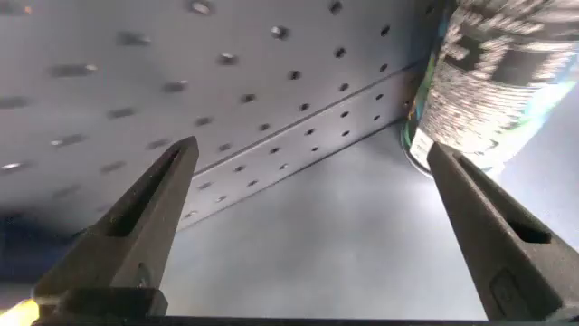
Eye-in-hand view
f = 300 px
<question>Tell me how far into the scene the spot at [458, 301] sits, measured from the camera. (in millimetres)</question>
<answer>163mm.</answer>
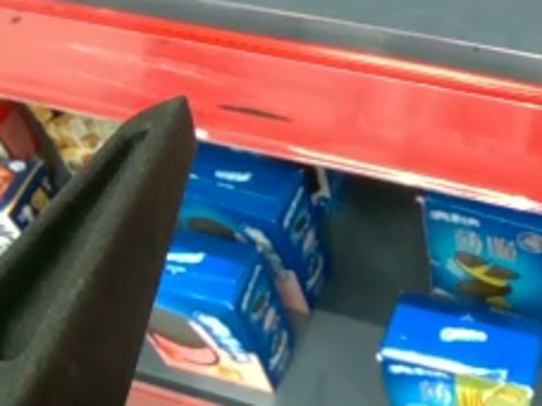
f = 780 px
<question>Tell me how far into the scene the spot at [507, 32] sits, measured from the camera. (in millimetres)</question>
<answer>232mm.</answer>
